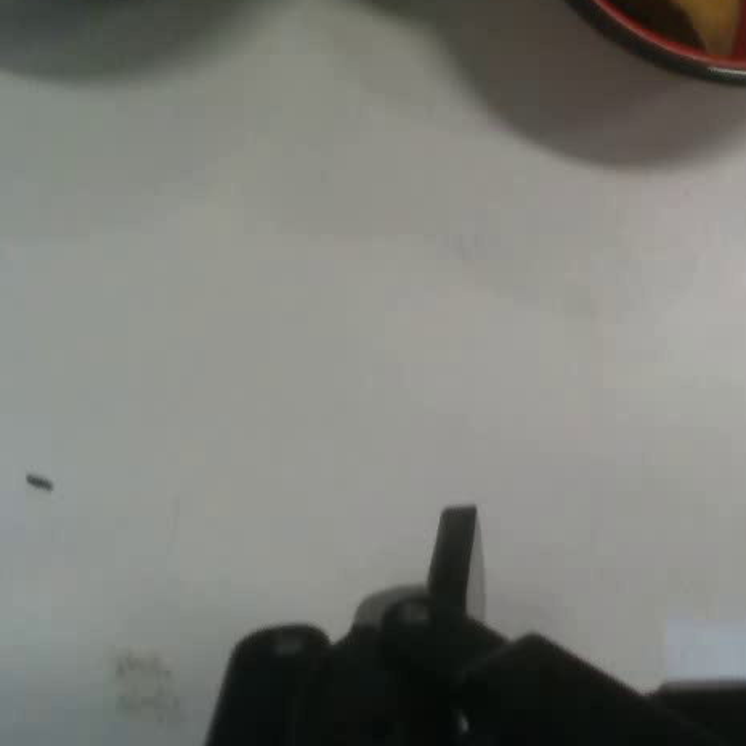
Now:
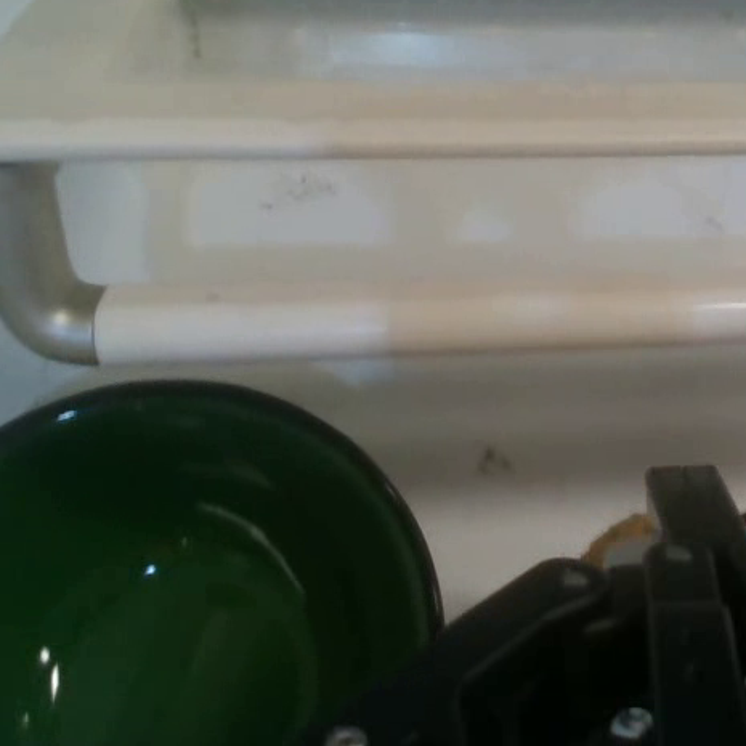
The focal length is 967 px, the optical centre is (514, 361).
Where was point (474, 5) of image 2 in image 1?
out of view
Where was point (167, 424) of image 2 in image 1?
out of view
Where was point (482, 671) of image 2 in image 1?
moved
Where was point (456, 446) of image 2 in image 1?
out of view
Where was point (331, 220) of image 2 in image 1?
out of view
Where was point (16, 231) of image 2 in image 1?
out of view
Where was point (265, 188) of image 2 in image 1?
out of view
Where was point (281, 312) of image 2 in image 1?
out of view
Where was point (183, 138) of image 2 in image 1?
out of view
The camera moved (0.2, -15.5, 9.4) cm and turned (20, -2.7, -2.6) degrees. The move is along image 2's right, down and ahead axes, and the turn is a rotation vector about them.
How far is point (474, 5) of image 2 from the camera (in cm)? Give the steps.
In image 1: out of view, so can't triangulate
Depth: about 43.3 cm
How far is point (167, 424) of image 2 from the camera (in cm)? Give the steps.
In image 1: out of view, so can't triangulate
Depth: about 27.5 cm
